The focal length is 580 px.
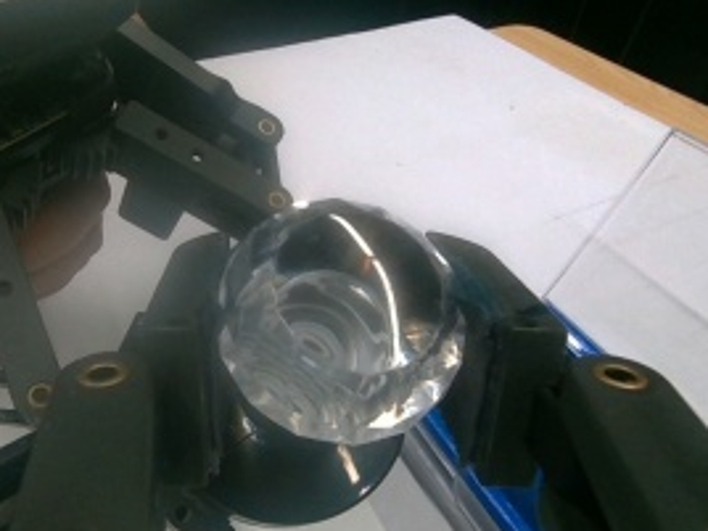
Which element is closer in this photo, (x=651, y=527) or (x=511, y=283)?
(x=651, y=527)

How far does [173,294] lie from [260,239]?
0.63 inches

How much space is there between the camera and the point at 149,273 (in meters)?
0.267

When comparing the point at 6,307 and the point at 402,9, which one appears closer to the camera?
the point at 6,307

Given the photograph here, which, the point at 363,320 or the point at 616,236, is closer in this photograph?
the point at 363,320

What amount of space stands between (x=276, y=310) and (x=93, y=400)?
0.029m

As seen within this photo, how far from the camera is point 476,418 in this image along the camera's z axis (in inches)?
3.37

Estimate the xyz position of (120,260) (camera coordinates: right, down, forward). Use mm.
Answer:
(-116, -3, 272)

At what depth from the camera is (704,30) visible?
1331 mm

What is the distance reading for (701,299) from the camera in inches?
11.66

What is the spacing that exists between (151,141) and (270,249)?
0.217 feet

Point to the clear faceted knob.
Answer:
[336, 320]

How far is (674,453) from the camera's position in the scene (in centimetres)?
6.2

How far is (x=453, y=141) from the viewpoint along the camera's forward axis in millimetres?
387

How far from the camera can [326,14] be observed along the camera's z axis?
116.9cm

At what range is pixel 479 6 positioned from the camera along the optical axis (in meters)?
1.384

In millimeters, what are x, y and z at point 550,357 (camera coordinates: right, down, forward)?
(26, 12, 80)

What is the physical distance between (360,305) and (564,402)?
29mm
